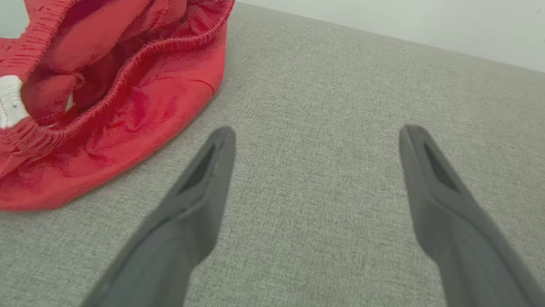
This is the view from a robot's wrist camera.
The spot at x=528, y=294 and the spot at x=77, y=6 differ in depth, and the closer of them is the spot at x=528, y=294.
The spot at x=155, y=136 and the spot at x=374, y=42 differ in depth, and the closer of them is the spot at x=155, y=136.
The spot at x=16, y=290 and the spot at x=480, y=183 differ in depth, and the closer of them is the spot at x=16, y=290.
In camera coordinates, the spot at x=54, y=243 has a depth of 20.8 cm.
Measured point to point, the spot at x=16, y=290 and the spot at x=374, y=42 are 35.9 cm apart.
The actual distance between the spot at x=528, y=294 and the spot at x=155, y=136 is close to 21.7 cm.
